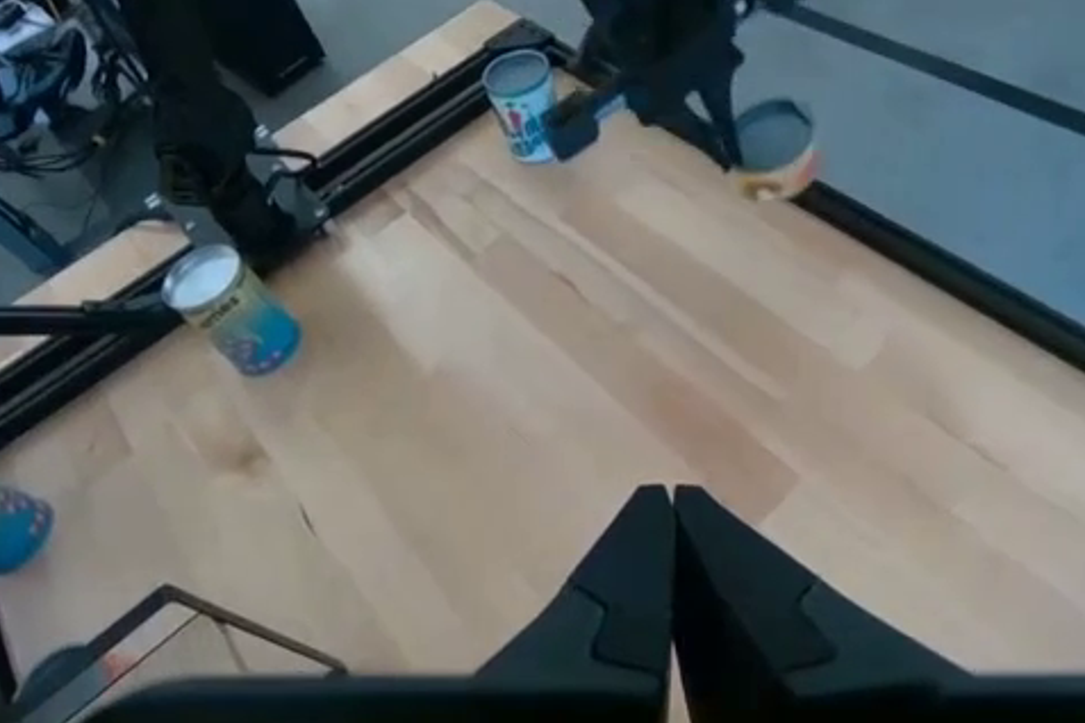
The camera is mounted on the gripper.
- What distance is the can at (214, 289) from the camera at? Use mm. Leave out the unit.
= 591
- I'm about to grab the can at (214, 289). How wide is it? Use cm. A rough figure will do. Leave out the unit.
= 6
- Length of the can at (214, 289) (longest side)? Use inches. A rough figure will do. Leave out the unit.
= 5
